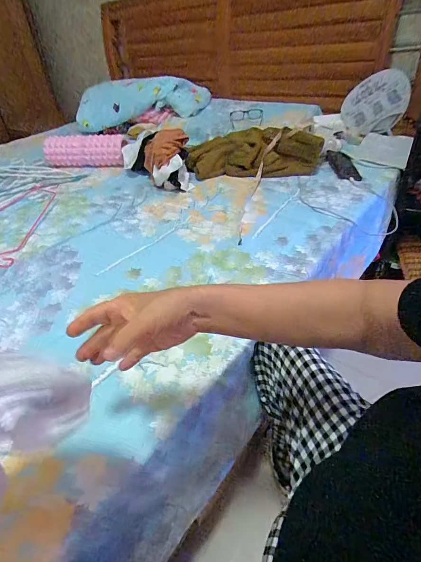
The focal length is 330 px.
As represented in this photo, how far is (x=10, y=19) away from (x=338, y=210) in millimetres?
2016

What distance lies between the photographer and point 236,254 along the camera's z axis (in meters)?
0.753

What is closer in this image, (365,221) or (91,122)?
(365,221)

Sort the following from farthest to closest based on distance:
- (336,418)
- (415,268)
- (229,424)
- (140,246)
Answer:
(415,268)
(140,246)
(229,424)
(336,418)

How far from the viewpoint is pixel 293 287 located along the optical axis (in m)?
0.368

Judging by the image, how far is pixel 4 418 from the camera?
0.653 ft

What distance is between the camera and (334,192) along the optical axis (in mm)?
949

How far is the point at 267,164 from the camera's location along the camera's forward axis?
1.080 meters

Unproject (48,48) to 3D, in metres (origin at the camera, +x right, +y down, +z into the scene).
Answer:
(-0.914, -1.313, 1.848)

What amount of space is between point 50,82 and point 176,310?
7.590 feet

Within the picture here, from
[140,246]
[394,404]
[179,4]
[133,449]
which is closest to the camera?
[394,404]

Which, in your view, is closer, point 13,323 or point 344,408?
point 344,408

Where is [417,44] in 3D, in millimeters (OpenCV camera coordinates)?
(692, -786, 1091)

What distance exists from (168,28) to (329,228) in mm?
1566

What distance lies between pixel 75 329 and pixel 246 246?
502 mm

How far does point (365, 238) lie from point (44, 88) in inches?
83.89

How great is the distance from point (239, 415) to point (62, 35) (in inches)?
83.94

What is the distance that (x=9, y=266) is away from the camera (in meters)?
0.776

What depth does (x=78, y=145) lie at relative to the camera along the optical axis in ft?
4.015

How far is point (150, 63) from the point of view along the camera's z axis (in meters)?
2.040

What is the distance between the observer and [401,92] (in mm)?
1166

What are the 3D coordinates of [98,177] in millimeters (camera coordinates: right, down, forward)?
(-407, -376, 1189)

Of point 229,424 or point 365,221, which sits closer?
point 229,424
